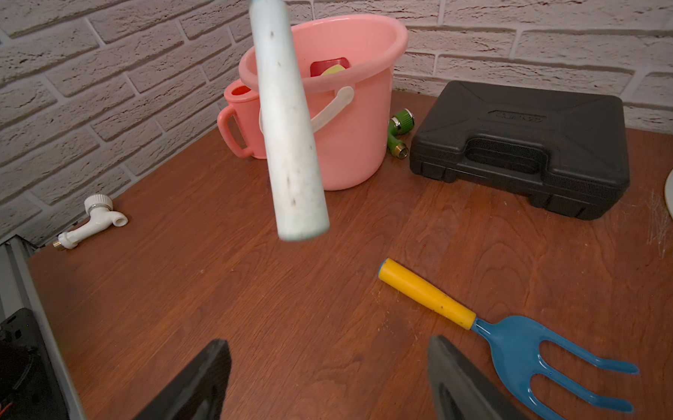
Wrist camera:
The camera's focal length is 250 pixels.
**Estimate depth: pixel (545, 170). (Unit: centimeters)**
Roughly 30.7 centimeters.

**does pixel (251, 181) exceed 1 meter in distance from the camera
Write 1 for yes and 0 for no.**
0

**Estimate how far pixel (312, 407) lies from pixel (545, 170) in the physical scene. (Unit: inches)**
Roughly 14.0 inches.

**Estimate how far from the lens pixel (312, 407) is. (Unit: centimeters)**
Roughly 23.8 centimeters.

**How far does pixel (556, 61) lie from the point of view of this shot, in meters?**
Roughly 0.450 meters.

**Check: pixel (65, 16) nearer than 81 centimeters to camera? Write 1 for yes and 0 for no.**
1

